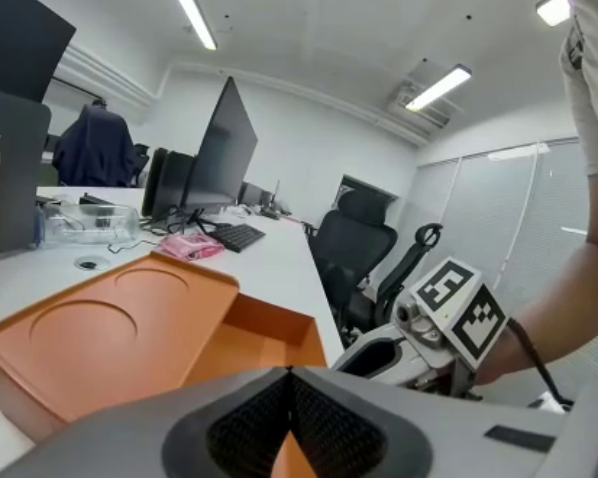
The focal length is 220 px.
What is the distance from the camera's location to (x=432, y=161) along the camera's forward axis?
331.3cm

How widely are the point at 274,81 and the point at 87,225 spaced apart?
4.117 metres

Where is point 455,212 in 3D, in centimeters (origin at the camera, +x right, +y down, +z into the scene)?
(201.1, -36.8, 250.4)

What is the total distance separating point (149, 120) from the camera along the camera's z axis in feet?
11.515

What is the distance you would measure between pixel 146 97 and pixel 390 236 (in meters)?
4.686

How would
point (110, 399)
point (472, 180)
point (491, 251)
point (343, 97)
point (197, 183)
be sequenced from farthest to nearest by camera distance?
point (343, 97)
point (472, 180)
point (491, 251)
point (197, 183)
point (110, 399)

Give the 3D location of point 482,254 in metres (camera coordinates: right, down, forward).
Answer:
(1.899, 0.129, 1.896)

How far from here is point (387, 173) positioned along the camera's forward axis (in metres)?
4.038

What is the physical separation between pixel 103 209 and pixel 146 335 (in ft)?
1.401

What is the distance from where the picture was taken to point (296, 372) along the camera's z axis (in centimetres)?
9.6

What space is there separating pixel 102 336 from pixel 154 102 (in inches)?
199.32

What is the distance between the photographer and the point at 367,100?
3647mm

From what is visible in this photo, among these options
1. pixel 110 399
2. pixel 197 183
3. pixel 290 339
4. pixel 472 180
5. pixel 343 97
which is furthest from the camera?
pixel 343 97

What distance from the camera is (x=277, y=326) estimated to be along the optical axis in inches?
12.21

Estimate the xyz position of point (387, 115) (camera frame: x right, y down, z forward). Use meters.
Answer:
(1.572, -2.211, 3.515)

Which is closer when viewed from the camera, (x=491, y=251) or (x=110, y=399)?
(x=110, y=399)

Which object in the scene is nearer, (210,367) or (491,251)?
(210,367)

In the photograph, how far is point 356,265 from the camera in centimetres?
105.7

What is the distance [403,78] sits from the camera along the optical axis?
291.1 cm

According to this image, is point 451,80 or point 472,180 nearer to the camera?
point 451,80

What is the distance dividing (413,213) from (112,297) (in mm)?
3976

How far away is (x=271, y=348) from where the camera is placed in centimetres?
29.6

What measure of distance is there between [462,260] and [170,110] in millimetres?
5242
